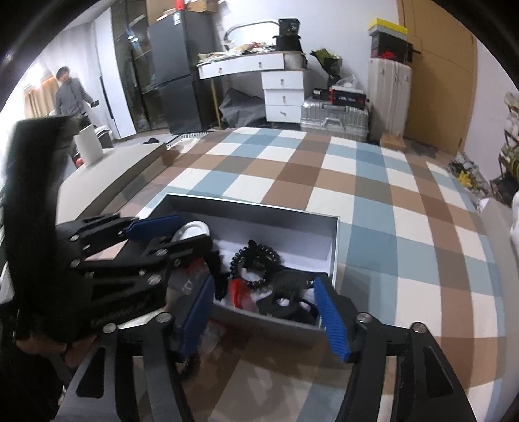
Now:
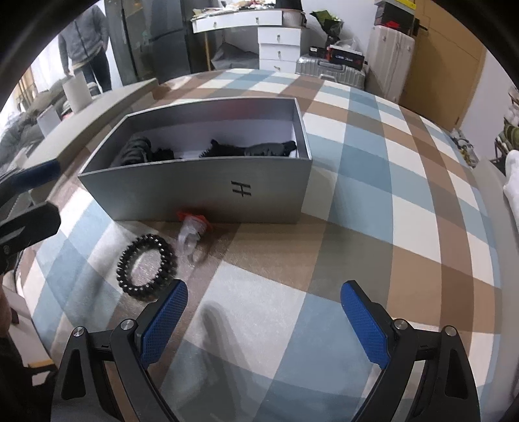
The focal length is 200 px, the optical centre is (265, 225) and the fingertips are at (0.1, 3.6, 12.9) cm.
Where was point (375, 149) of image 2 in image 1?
[383, 224]
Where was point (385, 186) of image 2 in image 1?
[392, 269]
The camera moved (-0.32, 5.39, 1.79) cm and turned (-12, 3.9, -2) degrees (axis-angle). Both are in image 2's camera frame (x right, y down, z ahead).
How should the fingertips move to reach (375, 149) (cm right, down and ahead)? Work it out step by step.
Same point in image 1: (383, 224)
Lens distortion: too large to triangulate
Depth: about 22.1 cm
Right of the camera: about 14.5 cm
Down from the camera: about -10.0 cm
Offset = (right, down, depth) - fingertips = (14.5, -10.0, 22.1) - (0.1, 3.6, 12.9) = (14.4, -13.6, 9.2) cm
Between the fingers? no
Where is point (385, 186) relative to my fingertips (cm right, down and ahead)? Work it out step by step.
Same point in image 1: (392, 269)
Lens distortion: too large to triangulate
Depth: about 18.4 cm
Right of the camera: about 12.9 cm
Down from the camera: about -4.2 cm
Offset = (right, down, depth) - fingertips = (12.9, -4.2, 18.4) - (0.1, 3.6, 12.9) = (12.8, -7.8, 5.5) cm
Between the fingers? no
